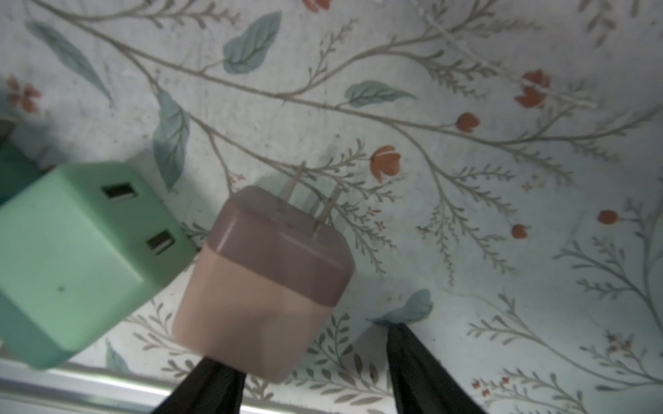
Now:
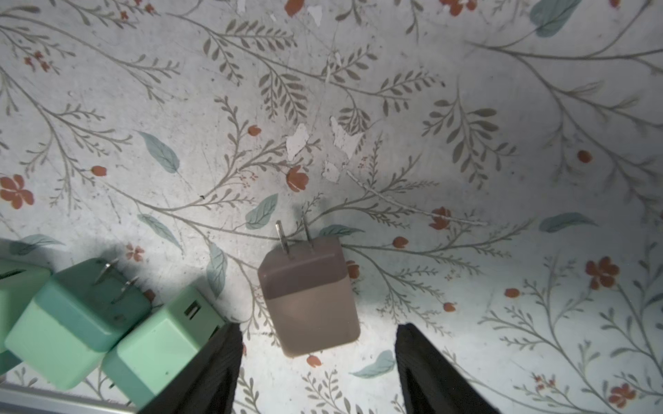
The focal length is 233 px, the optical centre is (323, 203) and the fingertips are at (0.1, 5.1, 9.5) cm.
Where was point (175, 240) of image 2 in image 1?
[98, 81]
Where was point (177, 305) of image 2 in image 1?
[88, 173]
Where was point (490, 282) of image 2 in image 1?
[582, 198]
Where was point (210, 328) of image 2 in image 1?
[154, 230]
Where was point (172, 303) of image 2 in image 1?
[77, 166]
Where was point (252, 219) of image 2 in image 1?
[234, 54]
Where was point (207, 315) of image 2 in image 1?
[150, 210]
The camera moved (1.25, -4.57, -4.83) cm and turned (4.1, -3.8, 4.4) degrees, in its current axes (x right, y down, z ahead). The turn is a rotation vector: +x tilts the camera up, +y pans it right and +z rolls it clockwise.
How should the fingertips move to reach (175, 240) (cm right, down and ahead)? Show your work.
Match in image 1: (98, 81)
Lens distortion: small
Corrected for the turn = (98, 81) rotated by (-4.1, 3.8, -4.4) degrees = (125, 123)
Parallax in y = 123 - 240 = -117 px
Pixels from centre = 123 - 203 = -80 px
Depth = (focal length * move down - pixels from centre * move ahead) / parallax = (233 * (-4.57) - (-80) * (-4.83)) / (-117) = (-1064.81 - 386.4) / (-117) = -1451.21 / (-117) = 12.4 cm
Right of the camera = (x - centre x) * depth / focal length = (175 - 323) * 12.4 / 233 = -7.9 cm
Down from the camera = (y - centre y) * depth / focal length = (240 - 203) * 12.4 / 233 = 2.0 cm
From the fingertips = (right, down, depth) - fingertips = (-7.9, 2.0, 12.4) - (0.1, 5.1, 9.5) = (-8.0, -3.1, 2.9) cm
Between the fingers? no
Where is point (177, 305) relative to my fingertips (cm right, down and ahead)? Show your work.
Match in image 1: (88, 173)
Lens distortion: small, but non-square pixels can throw off triangulation
Depth: about 11.6 cm
Right of the camera: about -7.3 cm
Down from the camera: about 4.7 cm
From the fingertips = (right, down, depth) - fingertips = (-7.3, 4.7, 11.6) - (0.1, 5.1, 9.5) = (-7.4, -0.4, 2.1) cm
Between the fingers? no
